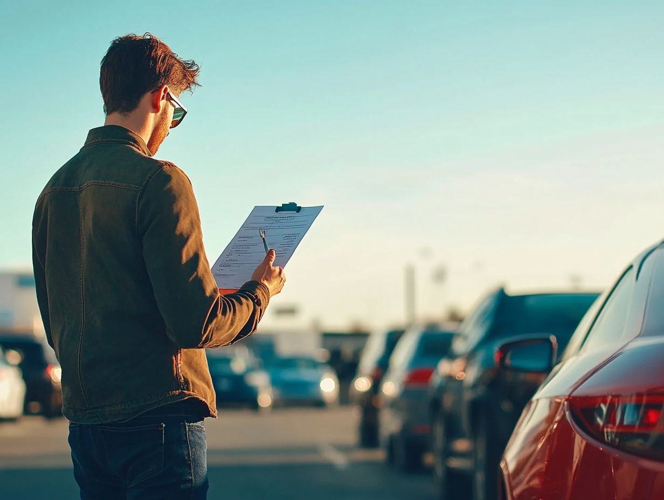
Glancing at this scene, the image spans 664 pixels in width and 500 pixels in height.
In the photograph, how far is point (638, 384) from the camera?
2.87 m

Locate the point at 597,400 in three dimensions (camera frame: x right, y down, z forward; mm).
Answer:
(681, 385, 2979)

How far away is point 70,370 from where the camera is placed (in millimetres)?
3092

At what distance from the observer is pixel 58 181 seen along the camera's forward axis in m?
3.21

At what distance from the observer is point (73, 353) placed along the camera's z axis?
3.08 meters

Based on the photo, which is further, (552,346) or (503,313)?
(503,313)

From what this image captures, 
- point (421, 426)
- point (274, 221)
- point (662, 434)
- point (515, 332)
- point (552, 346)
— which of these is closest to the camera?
point (662, 434)

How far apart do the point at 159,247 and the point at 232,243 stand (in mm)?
628

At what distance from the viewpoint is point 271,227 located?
3510mm

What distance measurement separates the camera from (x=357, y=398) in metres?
17.9

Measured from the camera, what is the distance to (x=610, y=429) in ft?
9.43

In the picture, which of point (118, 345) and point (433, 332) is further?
point (433, 332)

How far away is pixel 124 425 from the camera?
3.03 metres

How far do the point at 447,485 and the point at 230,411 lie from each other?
21.6 m

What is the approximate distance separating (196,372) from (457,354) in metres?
6.09

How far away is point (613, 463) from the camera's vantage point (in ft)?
9.23

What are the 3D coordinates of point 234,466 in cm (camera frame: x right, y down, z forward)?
(-111, 248, 1330)

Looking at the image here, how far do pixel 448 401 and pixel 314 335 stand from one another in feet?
128

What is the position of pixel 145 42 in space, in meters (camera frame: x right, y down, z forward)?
(-0.51, -0.57, 3.21)

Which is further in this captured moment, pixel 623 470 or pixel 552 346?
pixel 552 346

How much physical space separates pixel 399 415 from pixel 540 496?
9331 mm

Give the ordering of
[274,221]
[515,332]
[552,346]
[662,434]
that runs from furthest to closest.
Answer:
1. [515,332]
2. [552,346]
3. [274,221]
4. [662,434]

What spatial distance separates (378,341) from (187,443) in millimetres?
14900
